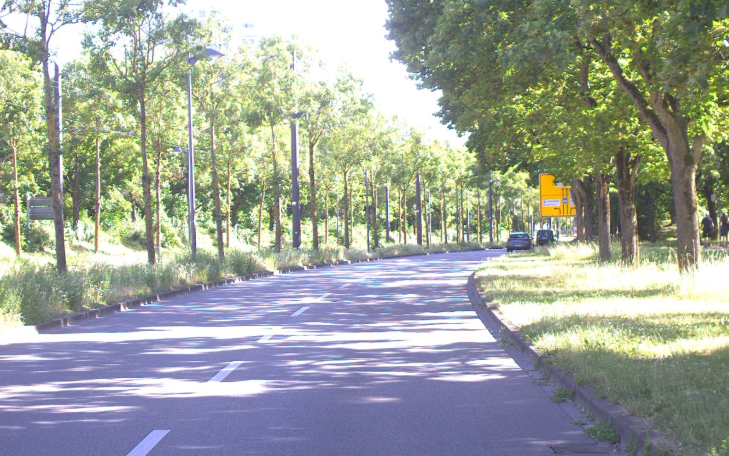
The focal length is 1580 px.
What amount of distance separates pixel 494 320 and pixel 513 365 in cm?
802

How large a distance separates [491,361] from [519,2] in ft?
40.1

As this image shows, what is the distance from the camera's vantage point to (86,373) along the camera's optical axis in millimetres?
16327

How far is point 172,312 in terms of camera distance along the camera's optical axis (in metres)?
27.8

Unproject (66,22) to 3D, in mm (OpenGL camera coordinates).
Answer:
(-5534, 3781, -29272)

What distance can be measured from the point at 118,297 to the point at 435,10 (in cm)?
820

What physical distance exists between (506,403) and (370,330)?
9.30 m

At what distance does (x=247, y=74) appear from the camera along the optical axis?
4802cm

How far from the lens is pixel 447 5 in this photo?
30889 mm

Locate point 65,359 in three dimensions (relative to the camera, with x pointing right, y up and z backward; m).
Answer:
(-3.43, -1.49, -18.04)

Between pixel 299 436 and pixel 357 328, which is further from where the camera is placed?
pixel 357 328

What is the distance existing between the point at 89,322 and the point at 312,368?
8.81 m

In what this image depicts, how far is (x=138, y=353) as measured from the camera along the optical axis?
18899mm

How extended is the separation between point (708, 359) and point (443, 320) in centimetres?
1051

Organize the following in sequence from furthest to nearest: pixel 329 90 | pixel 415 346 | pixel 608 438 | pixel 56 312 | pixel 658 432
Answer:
pixel 329 90
pixel 56 312
pixel 415 346
pixel 608 438
pixel 658 432

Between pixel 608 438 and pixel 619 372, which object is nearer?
pixel 608 438

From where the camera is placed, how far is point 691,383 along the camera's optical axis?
12648mm

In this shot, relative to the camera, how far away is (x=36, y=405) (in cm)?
1341

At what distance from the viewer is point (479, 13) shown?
91.8 feet

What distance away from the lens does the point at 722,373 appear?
13.1m

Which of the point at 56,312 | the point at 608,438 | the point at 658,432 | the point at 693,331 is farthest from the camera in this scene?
the point at 56,312

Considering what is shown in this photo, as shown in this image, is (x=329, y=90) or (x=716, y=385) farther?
(x=329, y=90)

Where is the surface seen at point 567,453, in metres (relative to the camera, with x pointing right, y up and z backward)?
(1.37, -1.52, -10.68)
